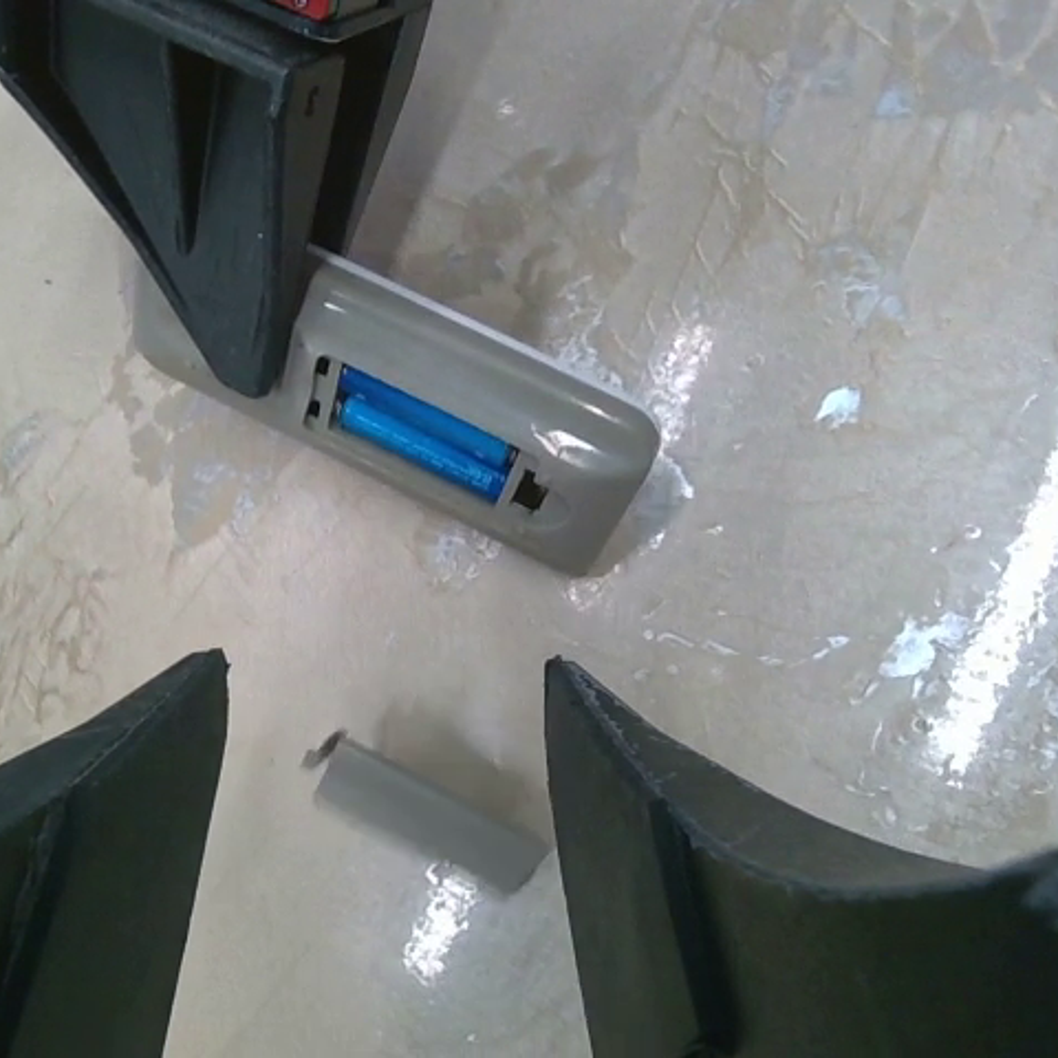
- Is the grey battery cover located at <428, 814> too wide to fit in the gripper, which opens to 30mm? Yes or no?
= no
- With the grey battery cover located at <428, 814> as the fixed target, is the grey remote control moved down or up in the image?
= down
